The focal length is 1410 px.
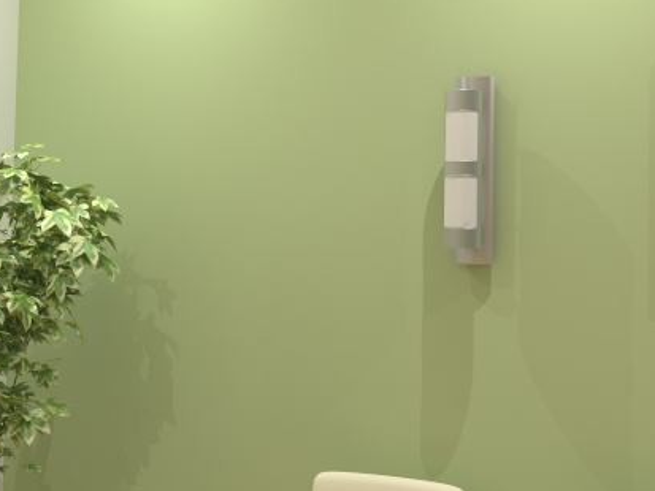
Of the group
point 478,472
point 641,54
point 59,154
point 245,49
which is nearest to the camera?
point 641,54

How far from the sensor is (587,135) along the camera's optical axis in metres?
4.22

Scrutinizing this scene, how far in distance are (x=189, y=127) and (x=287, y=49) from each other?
478 millimetres

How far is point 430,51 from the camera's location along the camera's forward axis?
447 cm

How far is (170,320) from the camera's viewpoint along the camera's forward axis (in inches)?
196

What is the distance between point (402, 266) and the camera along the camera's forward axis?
4.54 m

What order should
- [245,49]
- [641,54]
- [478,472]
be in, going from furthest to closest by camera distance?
[245,49] → [478,472] → [641,54]

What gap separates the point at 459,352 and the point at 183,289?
107cm

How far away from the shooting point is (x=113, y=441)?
512cm

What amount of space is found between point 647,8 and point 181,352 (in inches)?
78.3

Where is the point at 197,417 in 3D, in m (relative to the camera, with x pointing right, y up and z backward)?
(-0.45, -0.59, -4.94)

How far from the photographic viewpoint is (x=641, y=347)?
4155mm

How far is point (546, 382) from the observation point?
14.1 feet

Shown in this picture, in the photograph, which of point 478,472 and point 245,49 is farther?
point 245,49

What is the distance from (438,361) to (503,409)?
0.25 meters

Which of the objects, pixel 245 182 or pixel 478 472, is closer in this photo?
pixel 478 472

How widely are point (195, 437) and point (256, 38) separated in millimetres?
1400

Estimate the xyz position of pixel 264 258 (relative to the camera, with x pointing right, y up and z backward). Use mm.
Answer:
(-216, -44, -4792)

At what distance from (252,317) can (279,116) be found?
2.27ft

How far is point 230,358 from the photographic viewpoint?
486 centimetres

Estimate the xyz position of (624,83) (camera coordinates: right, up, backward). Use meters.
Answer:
(0.87, 0.48, -4.16)

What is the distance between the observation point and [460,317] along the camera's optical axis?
4.44 metres
